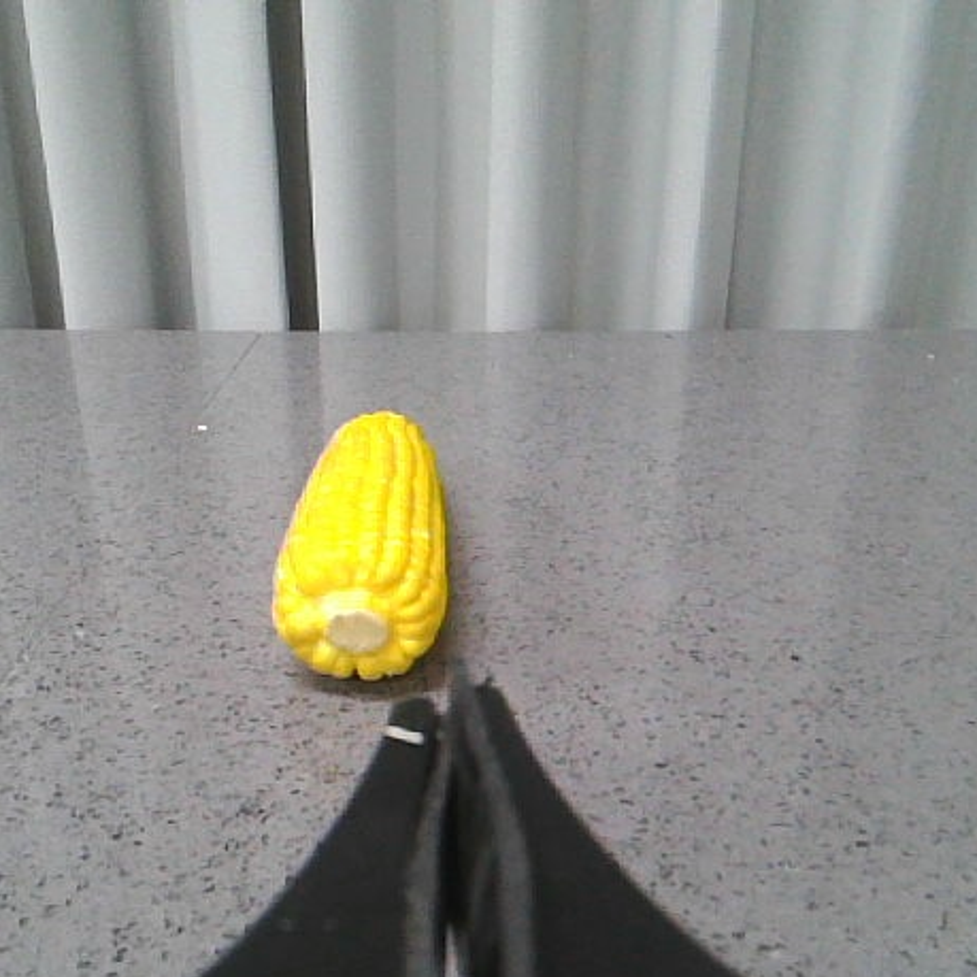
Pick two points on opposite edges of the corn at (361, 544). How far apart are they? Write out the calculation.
Actual span ≈ 4.7 cm
Edges: (284, 544), (443, 544)
Span in the image = 443 - 284 = 159 px
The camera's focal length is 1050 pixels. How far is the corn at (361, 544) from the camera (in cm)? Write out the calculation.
Distance = focal length × actual span / span in the image = 1050 × 4.7 / 159 = 31.0 cm
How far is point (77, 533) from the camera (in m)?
0.41
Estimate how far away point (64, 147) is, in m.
0.68
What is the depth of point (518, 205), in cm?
67.0
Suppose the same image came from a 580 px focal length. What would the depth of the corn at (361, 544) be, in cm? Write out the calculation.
Distance = focal length × actual span / span in the image = 580 × 4.7 / 159 = 17.1 cm
